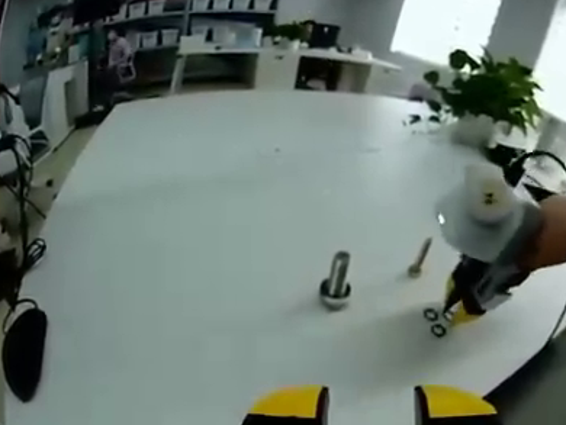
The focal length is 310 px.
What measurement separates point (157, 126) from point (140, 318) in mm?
628

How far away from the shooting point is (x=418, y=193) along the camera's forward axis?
1.860ft

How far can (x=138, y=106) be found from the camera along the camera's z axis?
0.980 meters

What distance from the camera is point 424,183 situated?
607 mm

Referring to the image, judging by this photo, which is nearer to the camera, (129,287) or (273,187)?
(129,287)

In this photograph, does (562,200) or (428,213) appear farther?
(428,213)

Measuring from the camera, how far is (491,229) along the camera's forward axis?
192 mm

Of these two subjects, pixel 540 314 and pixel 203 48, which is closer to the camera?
pixel 540 314

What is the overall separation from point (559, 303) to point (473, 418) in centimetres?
46.7

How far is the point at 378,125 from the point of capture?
0.916m

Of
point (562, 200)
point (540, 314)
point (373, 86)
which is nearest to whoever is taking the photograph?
point (562, 200)

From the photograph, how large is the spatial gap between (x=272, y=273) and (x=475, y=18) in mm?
4195

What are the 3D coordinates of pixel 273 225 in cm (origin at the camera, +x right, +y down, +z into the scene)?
(-1.4, 1.9, 45.1)

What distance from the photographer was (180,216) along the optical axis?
0.460 m

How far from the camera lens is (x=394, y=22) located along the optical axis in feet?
13.280

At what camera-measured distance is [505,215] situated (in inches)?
7.05

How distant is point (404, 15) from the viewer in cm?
390.9

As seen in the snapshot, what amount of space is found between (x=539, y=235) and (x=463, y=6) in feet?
14.274

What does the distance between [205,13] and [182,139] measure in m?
5.294

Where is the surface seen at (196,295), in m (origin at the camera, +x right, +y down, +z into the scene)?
(-0.104, 0.091, 0.340)

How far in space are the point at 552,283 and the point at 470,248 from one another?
0.349 metres

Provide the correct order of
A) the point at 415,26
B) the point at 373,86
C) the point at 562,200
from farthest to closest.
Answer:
1. the point at 415,26
2. the point at 373,86
3. the point at 562,200

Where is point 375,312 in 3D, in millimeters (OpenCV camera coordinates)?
(103, 114, 326)
